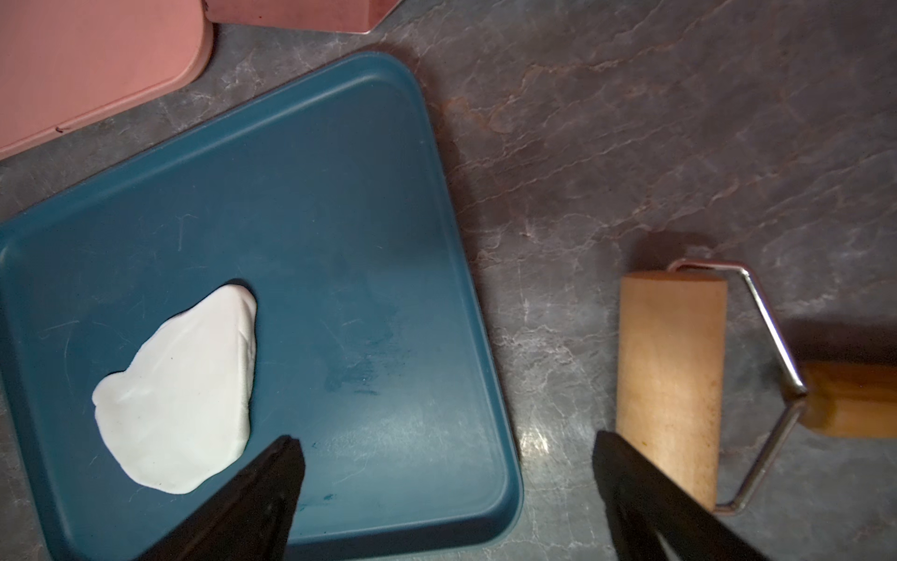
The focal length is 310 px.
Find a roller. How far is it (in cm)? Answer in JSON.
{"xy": [686, 291], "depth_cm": 12.8}
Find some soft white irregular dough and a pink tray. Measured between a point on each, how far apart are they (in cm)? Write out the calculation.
Soft white irregular dough: at (173, 407), depth ≈ 21.8 cm
Pink tray: at (91, 57), depth ≈ 22.7 cm
Gap across the image ≈ 24.3 cm
Depth gap = 22.7 − 21.8 = 0.9 cm
Distance = √(gap across the image² + depth gap²) = √(24.3² + 0.9²) = 24.3 cm
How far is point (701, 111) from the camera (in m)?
0.16
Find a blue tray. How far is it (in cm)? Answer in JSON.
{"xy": [294, 197], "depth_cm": 19.9}
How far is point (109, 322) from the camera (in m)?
0.23
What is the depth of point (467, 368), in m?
0.18
